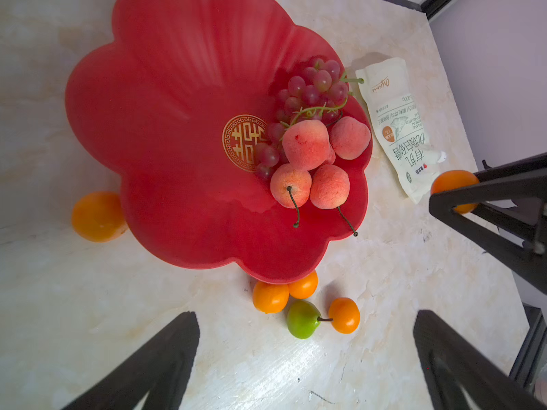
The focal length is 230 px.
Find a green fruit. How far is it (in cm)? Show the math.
Pixel: (304, 315)
Opposite edges: (288, 312), (317, 327)
Apparent size = sqrt((317 - 288)^2 + (327 - 312)^2) = 33 px
Physical size: about 3.0 cm
Depth = focal length * physical size / apparent size = 230 * 3.0 / 33 = 20.9 cm
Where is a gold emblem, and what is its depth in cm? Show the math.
Pixel: (244, 128)
Opposite edges: (233, 163), (253, 116)
Apparent size = sqrt((253 - 233)^2 + (163 - 116)^2) = 51 px
Physical size: about 5.5 cm
Depth = focal length * physical size / apparent size = 230 * 5.5 / 51 = 24.8 cm
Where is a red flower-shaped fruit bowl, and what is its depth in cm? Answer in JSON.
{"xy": [172, 101], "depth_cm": 20.0}
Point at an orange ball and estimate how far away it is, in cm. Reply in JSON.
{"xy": [99, 224], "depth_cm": 15.0}
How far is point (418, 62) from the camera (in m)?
0.46
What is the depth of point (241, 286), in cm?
21.3
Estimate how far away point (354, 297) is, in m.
0.28
